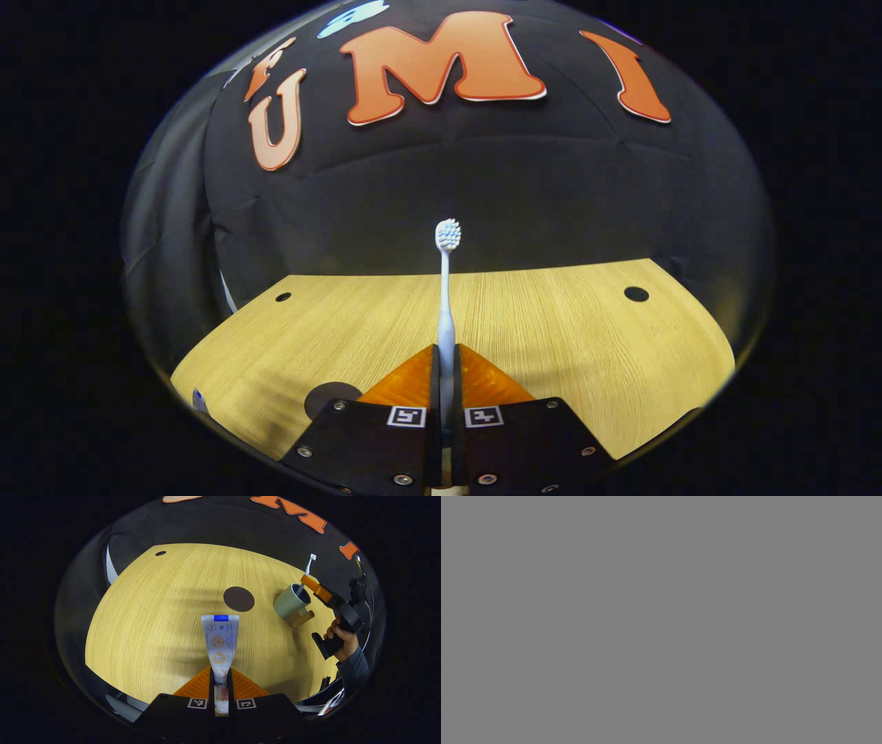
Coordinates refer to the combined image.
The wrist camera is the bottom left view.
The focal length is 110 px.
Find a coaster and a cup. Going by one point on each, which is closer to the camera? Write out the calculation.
Coaster: at (239, 599), depth ~ 32.8 cm
Cup: at (289, 601), depth ~ 26.7 cm
Compare the depths: 26.7 < 32.8
Closer to the camera: cup
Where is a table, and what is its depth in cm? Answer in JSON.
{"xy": [155, 616], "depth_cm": 26.7}
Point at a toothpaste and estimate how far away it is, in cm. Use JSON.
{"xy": [220, 639], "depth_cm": 12.0}
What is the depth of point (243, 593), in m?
0.342
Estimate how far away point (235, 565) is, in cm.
41.2
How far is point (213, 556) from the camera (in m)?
0.430
